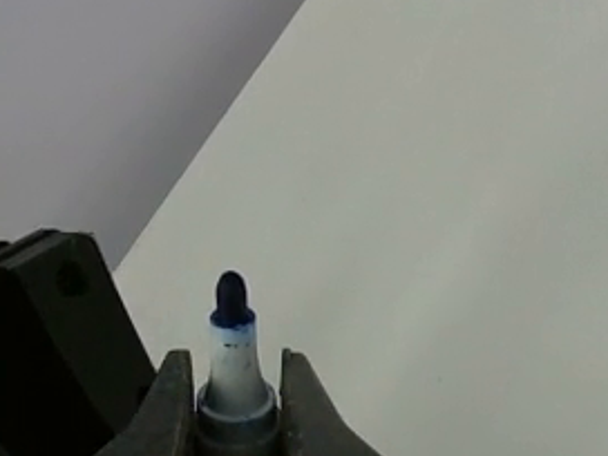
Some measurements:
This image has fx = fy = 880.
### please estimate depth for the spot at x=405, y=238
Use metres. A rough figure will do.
0.54 m

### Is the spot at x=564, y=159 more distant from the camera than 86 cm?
No

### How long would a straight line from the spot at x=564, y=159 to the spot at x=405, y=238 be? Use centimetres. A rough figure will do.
10 cm

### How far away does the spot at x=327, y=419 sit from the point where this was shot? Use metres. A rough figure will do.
0.11 m

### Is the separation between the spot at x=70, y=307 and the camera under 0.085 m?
No

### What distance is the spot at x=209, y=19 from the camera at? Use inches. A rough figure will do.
31 in

